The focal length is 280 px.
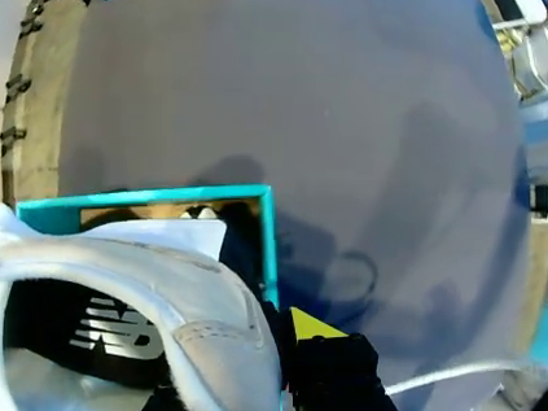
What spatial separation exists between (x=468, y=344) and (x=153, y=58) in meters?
0.825

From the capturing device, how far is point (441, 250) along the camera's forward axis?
416 millimetres

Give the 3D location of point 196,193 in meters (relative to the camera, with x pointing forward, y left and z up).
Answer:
(0.237, 0.069, 0.010)

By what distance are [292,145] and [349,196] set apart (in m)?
0.112

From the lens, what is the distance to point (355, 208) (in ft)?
1.306

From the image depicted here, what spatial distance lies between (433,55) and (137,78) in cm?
54.5

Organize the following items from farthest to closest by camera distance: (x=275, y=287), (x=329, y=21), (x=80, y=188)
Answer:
1. (x=329, y=21)
2. (x=80, y=188)
3. (x=275, y=287)

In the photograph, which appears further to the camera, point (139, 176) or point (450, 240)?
point (450, 240)

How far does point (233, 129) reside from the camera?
1.244 ft

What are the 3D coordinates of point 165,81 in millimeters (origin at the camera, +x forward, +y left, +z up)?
(368, 167, 192)

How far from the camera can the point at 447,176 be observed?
0.417 meters

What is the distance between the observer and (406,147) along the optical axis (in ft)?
1.337

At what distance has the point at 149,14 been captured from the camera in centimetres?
36.3

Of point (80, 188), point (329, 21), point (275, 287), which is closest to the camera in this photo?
point (275, 287)

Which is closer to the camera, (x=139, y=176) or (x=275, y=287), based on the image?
(x=275, y=287)

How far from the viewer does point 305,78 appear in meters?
0.390

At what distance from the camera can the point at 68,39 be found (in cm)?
103.1

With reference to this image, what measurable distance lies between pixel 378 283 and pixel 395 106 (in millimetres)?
291

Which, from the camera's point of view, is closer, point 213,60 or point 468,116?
point 213,60

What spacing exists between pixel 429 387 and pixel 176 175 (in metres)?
0.643

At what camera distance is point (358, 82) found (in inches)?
15.71

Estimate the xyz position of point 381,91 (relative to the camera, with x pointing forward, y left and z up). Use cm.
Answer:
(40.3, -17.9, 18.9)

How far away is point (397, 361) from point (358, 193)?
321 millimetres
